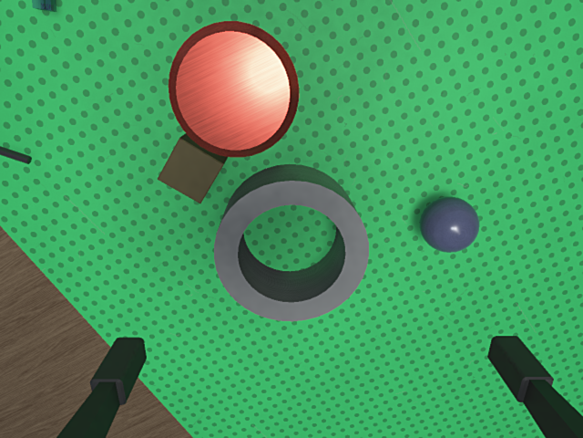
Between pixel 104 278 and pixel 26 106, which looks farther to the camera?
pixel 104 278

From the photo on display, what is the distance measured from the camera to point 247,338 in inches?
14.23

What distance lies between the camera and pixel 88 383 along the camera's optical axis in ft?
4.130

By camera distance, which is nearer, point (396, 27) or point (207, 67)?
point (207, 67)

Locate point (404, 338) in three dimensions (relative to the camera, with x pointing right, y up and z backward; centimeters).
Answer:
(10.5, -11.0, -36.7)

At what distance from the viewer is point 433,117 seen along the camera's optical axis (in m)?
0.296

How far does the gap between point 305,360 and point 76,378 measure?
117.5cm

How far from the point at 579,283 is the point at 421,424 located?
20.4 centimetres

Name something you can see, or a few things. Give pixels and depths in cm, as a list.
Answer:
- cube (191, 169): 27.0 cm
- can (233, 88): 15.7 cm
- ball (449, 224): 28.4 cm

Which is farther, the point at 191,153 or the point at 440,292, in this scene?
the point at 440,292

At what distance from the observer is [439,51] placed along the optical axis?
0.280m

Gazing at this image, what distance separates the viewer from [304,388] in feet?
1.260

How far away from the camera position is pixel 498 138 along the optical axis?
303 millimetres

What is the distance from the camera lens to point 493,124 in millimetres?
299

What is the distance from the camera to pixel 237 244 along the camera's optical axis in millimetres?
275

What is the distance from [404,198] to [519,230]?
104mm

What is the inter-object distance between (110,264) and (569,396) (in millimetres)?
457

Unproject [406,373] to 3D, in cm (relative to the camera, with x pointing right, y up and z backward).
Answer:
(11.1, -14.8, -38.2)
